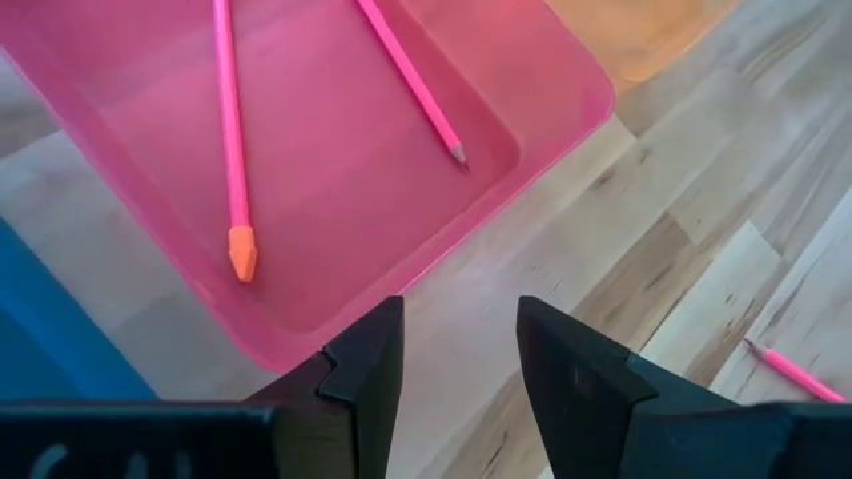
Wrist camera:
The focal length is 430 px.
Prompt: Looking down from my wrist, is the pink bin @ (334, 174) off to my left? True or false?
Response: True.

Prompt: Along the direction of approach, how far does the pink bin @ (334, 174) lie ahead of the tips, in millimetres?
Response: Around 121 millimetres.

